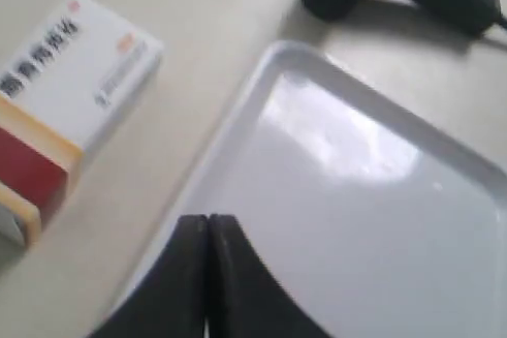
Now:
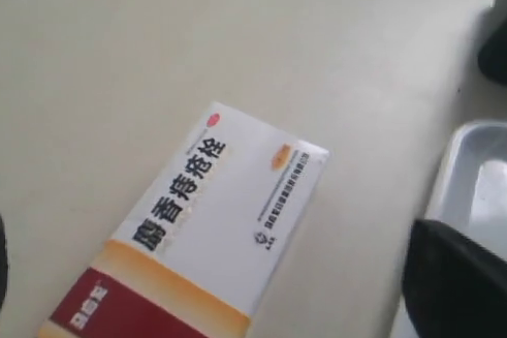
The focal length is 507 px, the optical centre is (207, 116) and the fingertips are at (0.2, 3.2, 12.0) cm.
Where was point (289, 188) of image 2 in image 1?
[128, 68]
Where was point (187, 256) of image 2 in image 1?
[42, 104]
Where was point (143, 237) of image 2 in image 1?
[4, 86]
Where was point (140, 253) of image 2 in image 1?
[1, 97]
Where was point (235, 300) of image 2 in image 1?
[73, 138]
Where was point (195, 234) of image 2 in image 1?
[46, 88]
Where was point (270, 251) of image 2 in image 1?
[105, 110]
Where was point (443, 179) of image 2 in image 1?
[249, 80]
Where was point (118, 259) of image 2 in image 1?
out of view
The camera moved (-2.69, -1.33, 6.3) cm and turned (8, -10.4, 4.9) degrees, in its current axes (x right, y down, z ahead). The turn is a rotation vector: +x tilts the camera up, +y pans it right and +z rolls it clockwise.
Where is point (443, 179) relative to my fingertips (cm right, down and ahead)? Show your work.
In image 1: (249, 80)
Lens distortion: small
Corrected for the turn = (249, 80) rotated by (-8, 10.4, -4.9) degrees = (344, 143)
Shift in x = 344 - 443 = -99 px
Pixels from centre = 344 - 207 = 137 px
Depth = (focal length · move right - pixels from centre · move ahead) / shift = (507 · (-2.69) - 137 · 6.3) / (-99) = (-1363.83 - 863.1) / (-99) = -2226.93 / (-99) = 22.5 cm
Right of the camera ≈ 10.3 cm
Down from the camera ≈ 2.7 cm
Offset = (right, down, depth) - fingertips = (10.3, 2.7, 22.5) - (0.2, 3.2, 12.0) = (10.1, -0.5, 10.5) cm
Between the fingers? no
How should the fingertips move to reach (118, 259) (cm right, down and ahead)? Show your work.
In image 1: out of view, so can't triangulate
Depth ≈ 17.6 cm
Right of the camera = (x - centre x) · depth / focal length = (118 - 207) · 17.6 / 507 = -3.1 cm
Down from the camera = (y - centre y) · depth / focal length = (259 - 116) · 17.6 / 507 = 5.0 cm
Offset = (right, down, depth) - fingertips = (-3.1, 5.0, 17.6) - (0.2, 3.2, 12.0) = (-3.3, 1.8, 5.6) cm
Between the fingers? no
